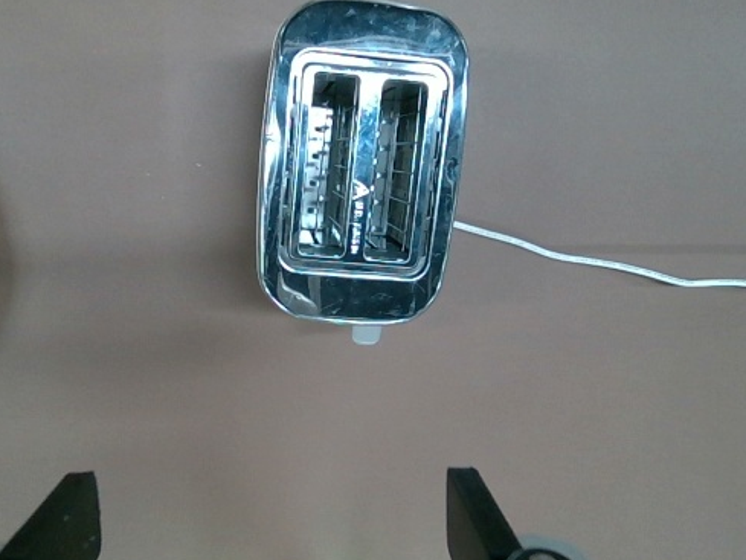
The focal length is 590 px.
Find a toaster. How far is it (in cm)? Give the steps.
Position in the image: (362, 177)
Edges: (345, 322), (375, 1)
Size in pixels = √((375 - 345)² + (322 - 1)²) = 322 px
True size ≈ 24.4 cm
Depth = focal length · true size / size in pixels = 590 · 24.4 / 322 = 44.7 cm
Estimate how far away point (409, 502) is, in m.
0.71
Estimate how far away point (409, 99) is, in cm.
49.2
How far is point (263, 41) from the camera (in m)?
0.60
